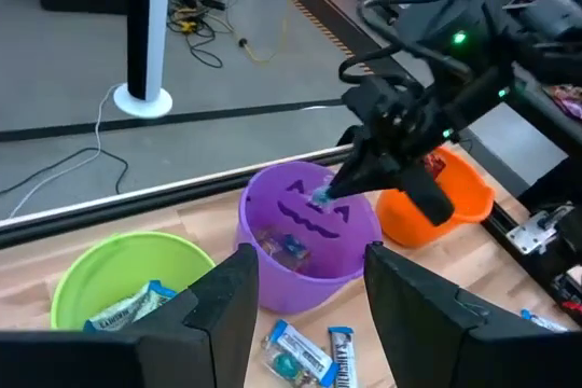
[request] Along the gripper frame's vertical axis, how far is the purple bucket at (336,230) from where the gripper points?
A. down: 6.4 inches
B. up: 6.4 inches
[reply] A
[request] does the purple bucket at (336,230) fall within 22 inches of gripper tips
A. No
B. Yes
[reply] B
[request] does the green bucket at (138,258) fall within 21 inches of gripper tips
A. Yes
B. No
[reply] A
